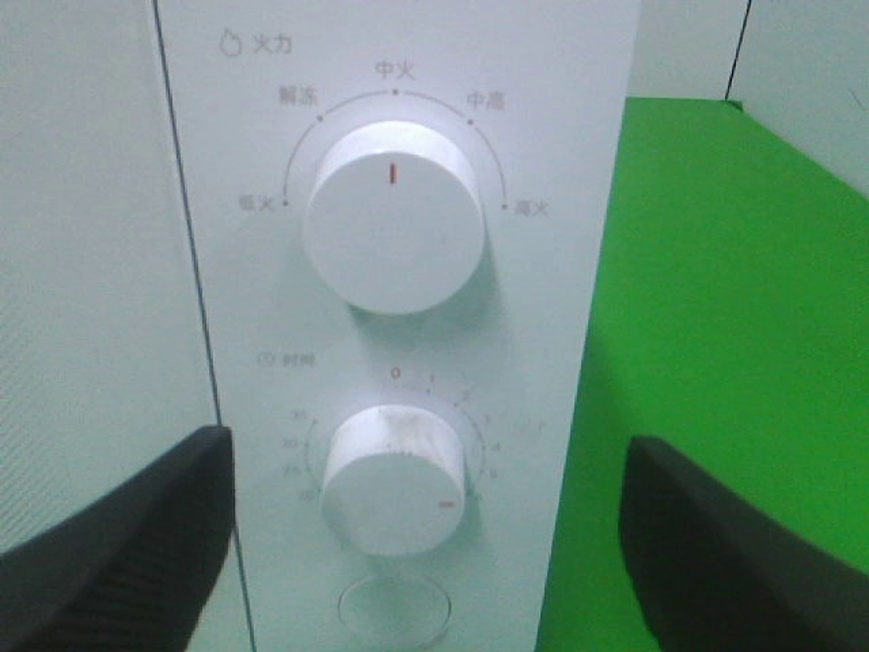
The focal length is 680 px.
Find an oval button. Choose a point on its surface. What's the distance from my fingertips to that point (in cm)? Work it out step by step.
Where the fingertips would meet: at (435, 478), depth: about 12.0 cm
Oval button: at (394, 616), depth: about 21.7 cm
Ahead = object depth - fingertip depth = 21.7 - 12.0 = 9.7 cm
Right of the fingertips: about -1.3 cm
Down from the fingertips: about 6.8 cm
Distance = sqrt(ahead^2 + right^2 + down^2) = sqrt(9.7^2 + (-1.3)^2 + 6.8^2) = 11.9 cm
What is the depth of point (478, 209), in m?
0.14
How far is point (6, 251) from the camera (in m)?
0.16
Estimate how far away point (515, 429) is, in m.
0.18
